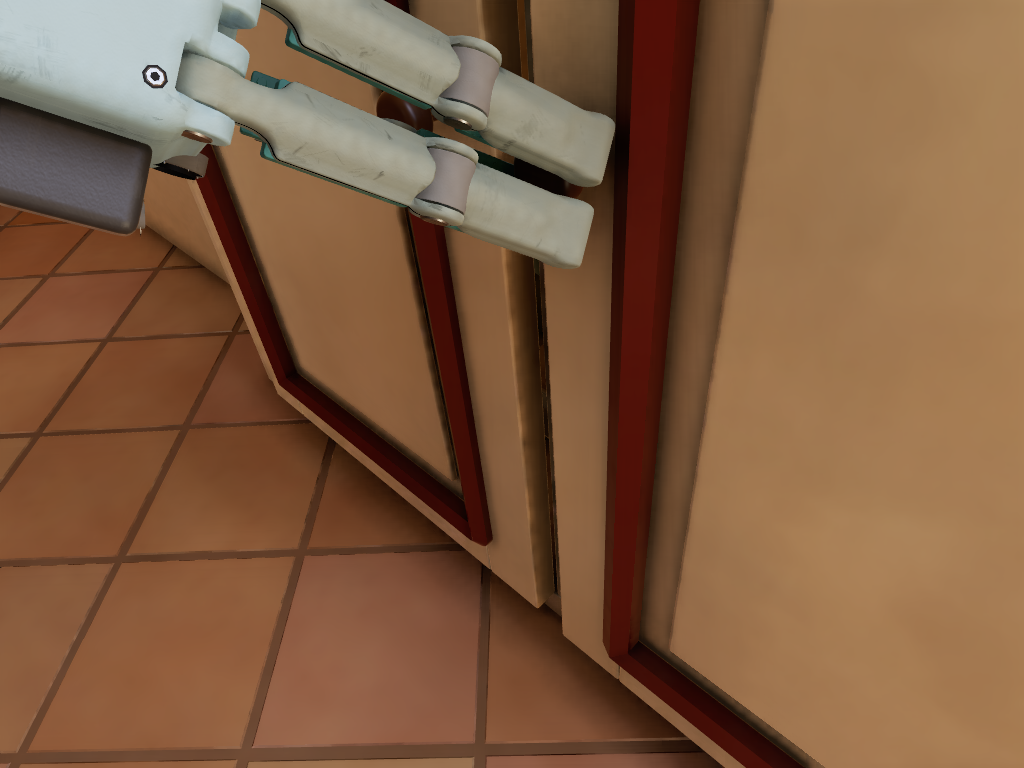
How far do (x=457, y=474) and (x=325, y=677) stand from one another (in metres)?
0.186

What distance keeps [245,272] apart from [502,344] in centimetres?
31.0

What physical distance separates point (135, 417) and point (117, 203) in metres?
0.690

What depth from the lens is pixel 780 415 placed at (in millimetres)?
240

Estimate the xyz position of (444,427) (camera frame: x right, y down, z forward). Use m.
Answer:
(-0.046, 0.029, 0.463)

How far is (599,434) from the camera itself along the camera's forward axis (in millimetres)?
322

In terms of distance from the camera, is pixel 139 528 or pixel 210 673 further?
pixel 139 528

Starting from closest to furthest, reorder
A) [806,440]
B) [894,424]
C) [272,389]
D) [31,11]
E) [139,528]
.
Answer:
[31,11]
[894,424]
[806,440]
[139,528]
[272,389]

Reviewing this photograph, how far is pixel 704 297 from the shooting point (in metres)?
0.244

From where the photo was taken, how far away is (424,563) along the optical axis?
58.6 cm

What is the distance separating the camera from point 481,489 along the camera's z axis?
0.455m

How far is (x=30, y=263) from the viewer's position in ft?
3.398

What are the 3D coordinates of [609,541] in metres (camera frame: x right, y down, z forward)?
(0.050, 0.081, 0.352)

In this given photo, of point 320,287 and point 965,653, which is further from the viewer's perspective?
point 320,287

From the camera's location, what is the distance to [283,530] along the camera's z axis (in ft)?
2.047

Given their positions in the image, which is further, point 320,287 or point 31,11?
point 320,287

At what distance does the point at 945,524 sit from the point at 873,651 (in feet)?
0.271

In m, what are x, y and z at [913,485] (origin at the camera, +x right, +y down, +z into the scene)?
(0.127, 0.032, 0.217)

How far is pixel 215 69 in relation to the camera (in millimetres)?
139

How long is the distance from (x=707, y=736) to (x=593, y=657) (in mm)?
102

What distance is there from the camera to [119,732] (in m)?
0.499

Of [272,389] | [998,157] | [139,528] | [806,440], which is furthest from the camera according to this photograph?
[272,389]

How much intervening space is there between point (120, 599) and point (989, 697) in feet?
2.002
